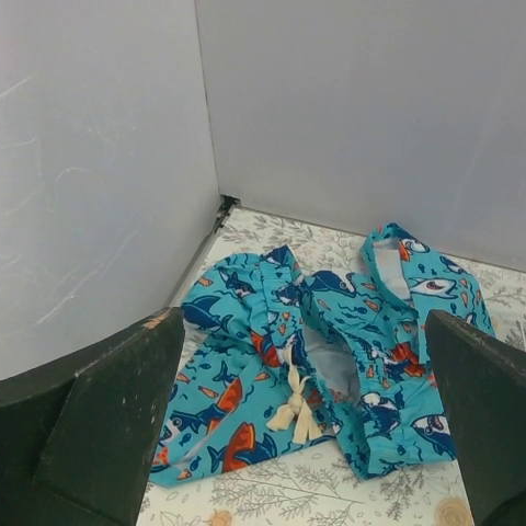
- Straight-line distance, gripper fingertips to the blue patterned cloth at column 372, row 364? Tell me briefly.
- About 0.338 meters from the blue patterned cloth.
